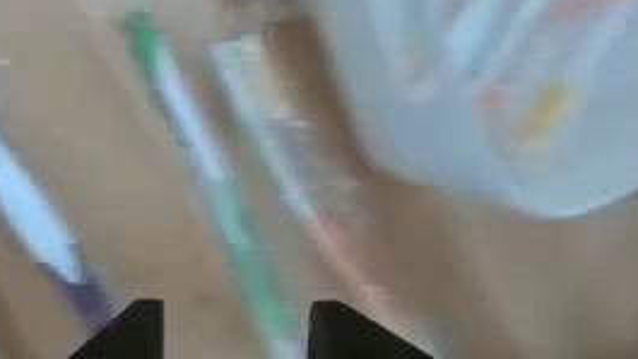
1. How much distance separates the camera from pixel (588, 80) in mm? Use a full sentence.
Seen from the camera, pixel (588, 80) lies at a depth of 270 mm.
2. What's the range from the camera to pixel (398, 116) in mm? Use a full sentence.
The distance between the camera and pixel (398, 116) comes out to 247 mm.
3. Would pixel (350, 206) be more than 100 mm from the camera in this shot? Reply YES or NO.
YES.
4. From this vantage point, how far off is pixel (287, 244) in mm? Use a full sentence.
In camera coordinates, pixel (287, 244) has a depth of 274 mm.
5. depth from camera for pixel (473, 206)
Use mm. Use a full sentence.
The scene depth at pixel (473, 206) is 305 mm.
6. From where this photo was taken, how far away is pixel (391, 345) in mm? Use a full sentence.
The scene depth at pixel (391, 345) is 92 mm.
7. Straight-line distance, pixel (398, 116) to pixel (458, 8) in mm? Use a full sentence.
From pixel (398, 116) to pixel (458, 8) it is 58 mm.
